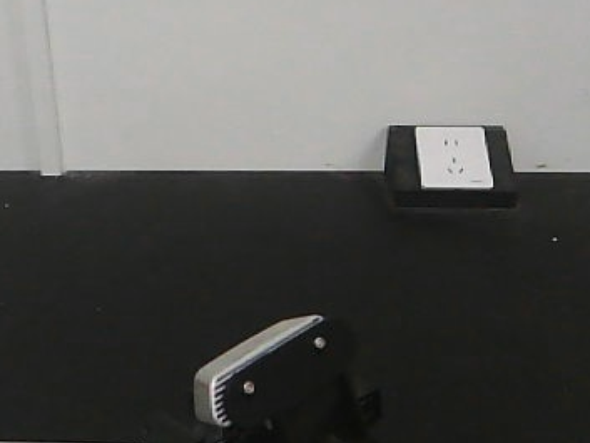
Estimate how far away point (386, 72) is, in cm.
101.7
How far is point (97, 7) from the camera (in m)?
0.988
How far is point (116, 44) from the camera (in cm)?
100.8
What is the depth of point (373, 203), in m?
1.008
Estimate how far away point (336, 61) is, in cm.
101.3
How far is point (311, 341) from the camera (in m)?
0.403
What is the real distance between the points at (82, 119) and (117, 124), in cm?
4.5
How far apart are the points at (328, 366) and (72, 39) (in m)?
0.694
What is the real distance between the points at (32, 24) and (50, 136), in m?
0.147
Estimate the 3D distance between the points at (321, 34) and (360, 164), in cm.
18.5
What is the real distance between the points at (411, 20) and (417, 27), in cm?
1.0
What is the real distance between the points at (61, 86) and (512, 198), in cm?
57.1
